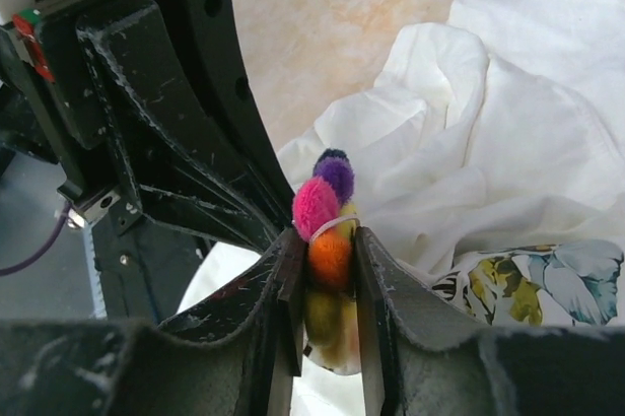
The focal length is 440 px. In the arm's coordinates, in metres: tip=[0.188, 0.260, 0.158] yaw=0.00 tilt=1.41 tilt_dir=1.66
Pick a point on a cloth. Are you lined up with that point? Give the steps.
Cloth: at (553, 129)
Spot straight below the gripper: (328, 235)
Gap right in the image ≈ 0.081 m
Gap up in the image ≈ 0.093 m
Image right, in the arm's axes = (cos(yaw), sin(yaw)) = (cos(0.00), sin(0.00)) = (1.000, 0.000)
Image up, in the arm's axes = (-sin(yaw), cos(yaw)) = (0.000, 1.000)
Move = gap right * image right + gap up * image up = 0.081 * (1.000, 0.000) + 0.093 * (0.000, 1.000) = (0.081, 0.093) m
Target = tip + move = (0.188, 0.260) + (0.081, 0.093) = (0.269, 0.353) m
Length of the move = sqrt(0.081^2 + 0.093^2) = 0.123 m
Lined up (within 0.02 m)? 0.123 >= 0.02, so no
